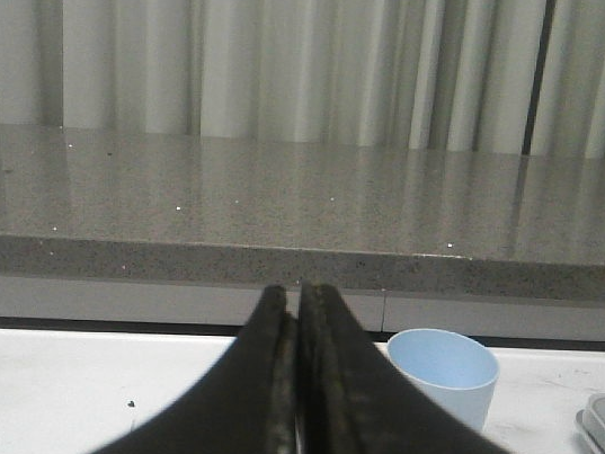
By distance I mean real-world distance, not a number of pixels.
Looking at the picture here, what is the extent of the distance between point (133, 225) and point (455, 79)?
746mm

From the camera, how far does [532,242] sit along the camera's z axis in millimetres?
597

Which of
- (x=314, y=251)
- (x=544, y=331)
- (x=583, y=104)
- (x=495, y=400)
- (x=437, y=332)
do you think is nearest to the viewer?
(x=437, y=332)

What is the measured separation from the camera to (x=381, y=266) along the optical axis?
541 millimetres

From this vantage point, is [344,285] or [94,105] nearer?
[344,285]

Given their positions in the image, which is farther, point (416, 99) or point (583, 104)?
point (583, 104)

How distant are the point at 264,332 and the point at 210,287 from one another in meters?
0.461

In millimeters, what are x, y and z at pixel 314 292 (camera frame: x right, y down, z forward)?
(3, 13, 115)

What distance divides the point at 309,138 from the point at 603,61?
23.88 inches

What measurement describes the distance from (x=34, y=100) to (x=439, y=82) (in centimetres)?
79.9

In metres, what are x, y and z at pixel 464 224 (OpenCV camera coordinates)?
(0.187, -0.003, 0.640)

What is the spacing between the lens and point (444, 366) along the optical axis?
0.422 m

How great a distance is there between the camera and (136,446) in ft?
0.204

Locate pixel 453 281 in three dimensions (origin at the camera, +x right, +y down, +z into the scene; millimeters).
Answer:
(148, 53, 547)

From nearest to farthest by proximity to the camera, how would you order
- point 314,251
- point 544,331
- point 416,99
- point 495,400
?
point 495,400
point 314,251
point 544,331
point 416,99

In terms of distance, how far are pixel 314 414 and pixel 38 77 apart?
45.41 inches

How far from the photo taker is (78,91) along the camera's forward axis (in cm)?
105.7

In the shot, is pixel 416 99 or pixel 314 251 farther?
pixel 416 99

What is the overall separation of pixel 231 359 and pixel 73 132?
3.533ft

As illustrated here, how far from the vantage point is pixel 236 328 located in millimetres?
567

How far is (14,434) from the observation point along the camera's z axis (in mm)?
408

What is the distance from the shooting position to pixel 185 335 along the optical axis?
0.557m

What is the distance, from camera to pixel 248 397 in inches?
2.95
